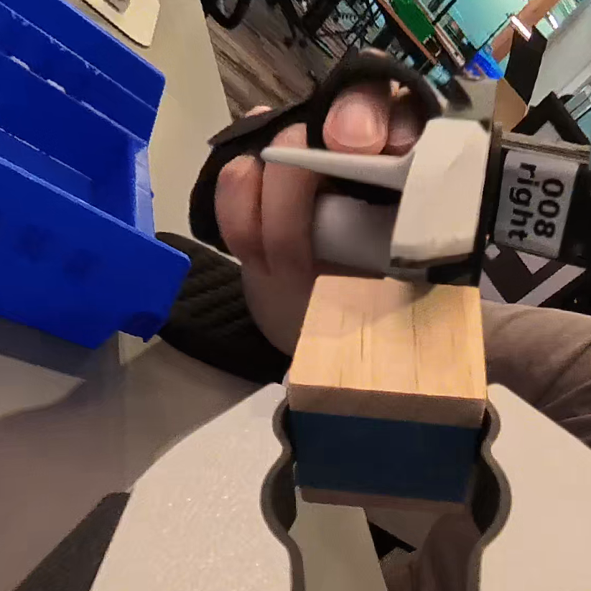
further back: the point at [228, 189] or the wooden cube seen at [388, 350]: The point at [228, 189].
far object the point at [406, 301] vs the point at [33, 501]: The point at [33, 501].
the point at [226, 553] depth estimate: 78 millimetres.
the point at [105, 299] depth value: 362 millimetres.
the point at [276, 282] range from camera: 259 millimetres.
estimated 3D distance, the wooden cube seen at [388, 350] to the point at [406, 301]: 18 millimetres.
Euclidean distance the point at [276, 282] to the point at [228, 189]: 42 millimetres.
